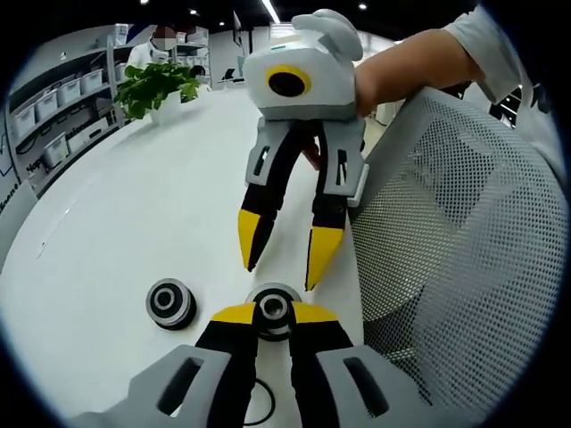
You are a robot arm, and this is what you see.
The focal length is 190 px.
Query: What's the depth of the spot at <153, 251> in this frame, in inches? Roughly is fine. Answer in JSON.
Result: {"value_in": 7}
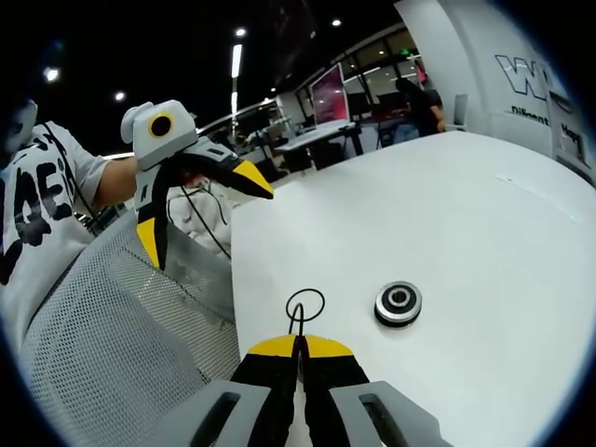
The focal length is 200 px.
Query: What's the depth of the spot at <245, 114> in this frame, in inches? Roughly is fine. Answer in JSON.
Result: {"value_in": 166}
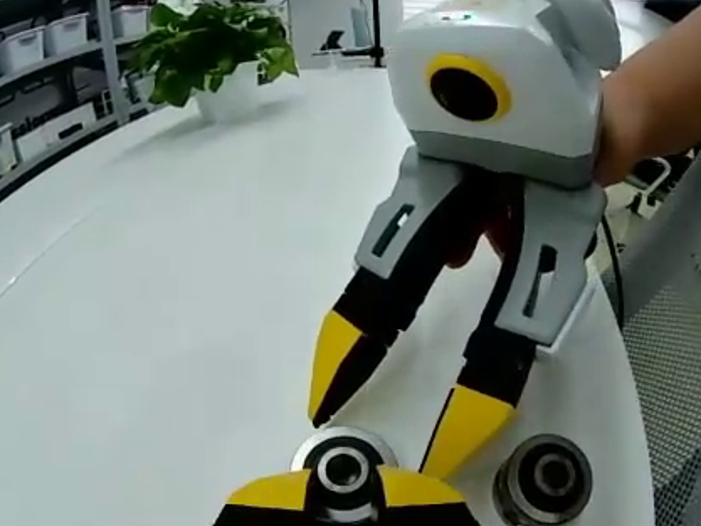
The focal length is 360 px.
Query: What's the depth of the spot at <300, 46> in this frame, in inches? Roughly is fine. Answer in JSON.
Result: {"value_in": 179}
